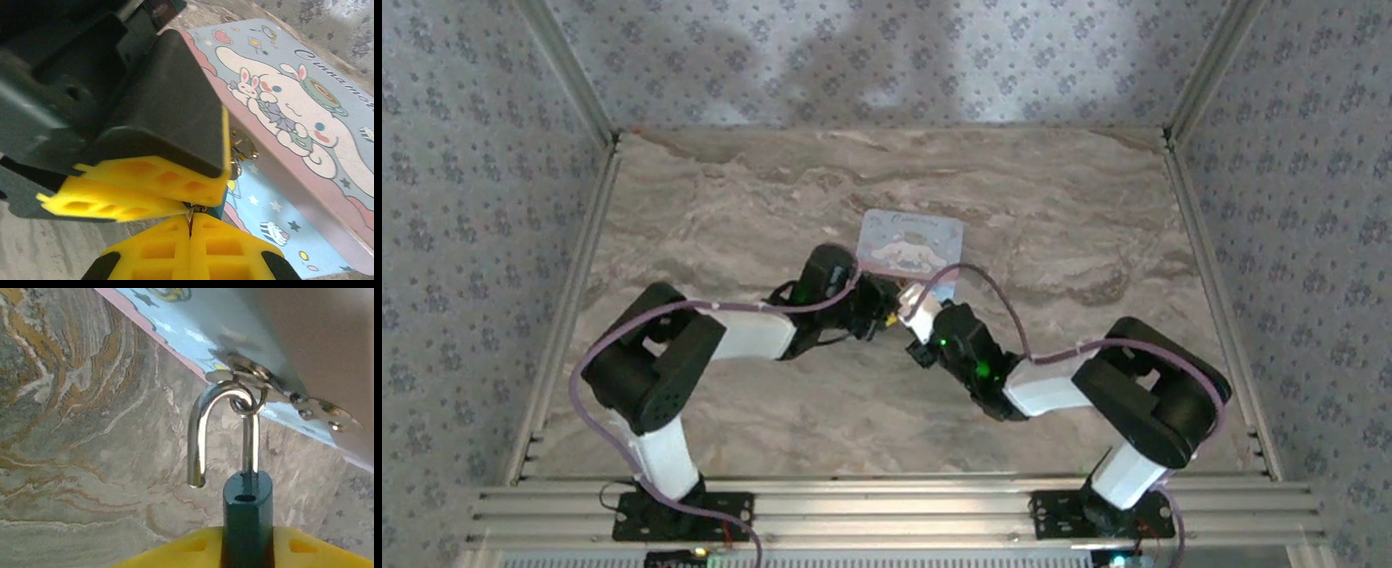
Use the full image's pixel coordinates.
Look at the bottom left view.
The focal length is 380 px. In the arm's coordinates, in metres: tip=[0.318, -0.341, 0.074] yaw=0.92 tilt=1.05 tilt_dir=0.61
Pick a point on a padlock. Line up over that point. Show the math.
Padlock: pixel (247, 522)
Going straight down, the gripper lands at: (87, 459)
Error right in the picture ~ -0.004 m
Error up in the picture ~ 0.018 m (as if seen from straight overhead; perspective puts the point's pixel below the landing spot)
Picture right, in the arm's axes = (cos(yaw), sin(yaw)) = (cos(0.92), sin(0.92)) = (0.606, 0.796)
Picture up, in the arm's axes = (-sin(yaw), cos(yaw)) = (-0.796, 0.606)
Move = error right * picture right + error up * picture up = -0.004 * (0.606, 0.796) + 0.018 * (-0.796, 0.606) = (-0.017, 0.008) m
New position = tip + move = (0.318, -0.341) + (-0.017, 0.008) = (0.301, -0.333) m
Distance to move = sqrt((-0.017)**2 + 0.008**2) = 0.019 m
Lined up before moving (within 0.02 m)? 0.019 < 0.02, so yes
